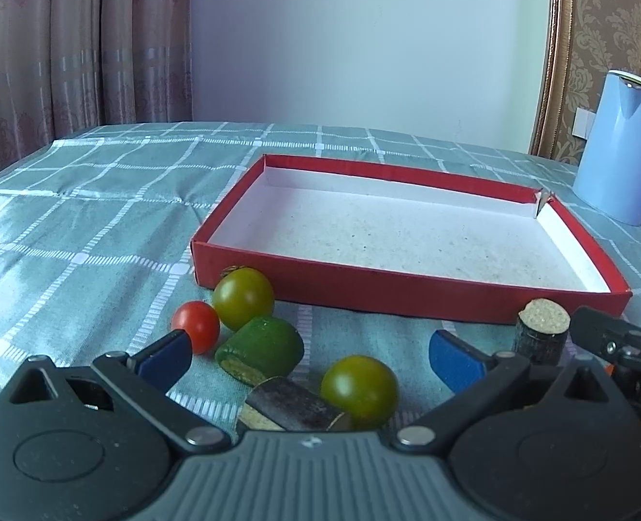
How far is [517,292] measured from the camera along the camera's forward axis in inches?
7.79

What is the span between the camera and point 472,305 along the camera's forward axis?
0.207 meters

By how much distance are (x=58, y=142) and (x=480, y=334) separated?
0.672 m

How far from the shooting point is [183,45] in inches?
42.89

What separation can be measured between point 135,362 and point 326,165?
30.1 centimetres

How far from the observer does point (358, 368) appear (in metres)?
0.146

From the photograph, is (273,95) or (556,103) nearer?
(556,103)

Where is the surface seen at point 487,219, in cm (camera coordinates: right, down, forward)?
(17.2, -4.1, 34.2)

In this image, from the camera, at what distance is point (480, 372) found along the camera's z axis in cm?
9.9

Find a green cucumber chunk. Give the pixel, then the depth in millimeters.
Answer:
(261, 350), 154 millimeters

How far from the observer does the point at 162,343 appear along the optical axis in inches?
4.45

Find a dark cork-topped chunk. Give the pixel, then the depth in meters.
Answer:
(543, 332), 0.167 meters

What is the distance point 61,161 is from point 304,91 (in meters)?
0.878

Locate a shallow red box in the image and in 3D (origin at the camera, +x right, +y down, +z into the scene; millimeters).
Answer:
[399,299], at (47, 24, 210)

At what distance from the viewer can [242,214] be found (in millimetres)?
291

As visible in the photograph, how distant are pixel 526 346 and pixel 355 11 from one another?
3.687 feet

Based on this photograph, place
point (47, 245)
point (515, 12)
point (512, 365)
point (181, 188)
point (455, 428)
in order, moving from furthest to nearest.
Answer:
1. point (515, 12)
2. point (181, 188)
3. point (47, 245)
4. point (512, 365)
5. point (455, 428)

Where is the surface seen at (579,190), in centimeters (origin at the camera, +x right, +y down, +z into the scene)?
(42.7, -10.9, 47.2)

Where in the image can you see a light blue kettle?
(619,148)

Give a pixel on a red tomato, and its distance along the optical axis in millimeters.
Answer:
(196,323), 171 millimeters

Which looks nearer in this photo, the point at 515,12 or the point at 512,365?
the point at 512,365

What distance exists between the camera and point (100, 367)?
81 mm
